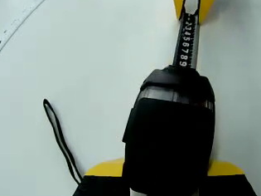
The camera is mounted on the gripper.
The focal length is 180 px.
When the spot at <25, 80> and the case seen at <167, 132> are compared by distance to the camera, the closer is the case seen at <167, 132>.
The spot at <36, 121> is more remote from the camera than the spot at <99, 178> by 10.2 cm.
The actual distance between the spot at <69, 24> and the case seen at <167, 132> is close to 26.5 cm.
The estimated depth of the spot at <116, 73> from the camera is 20.6 cm.
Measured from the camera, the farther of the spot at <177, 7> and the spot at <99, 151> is the spot at <177, 7>.
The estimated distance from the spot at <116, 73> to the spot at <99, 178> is 13.5 cm.
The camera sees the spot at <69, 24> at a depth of 27.1 cm.
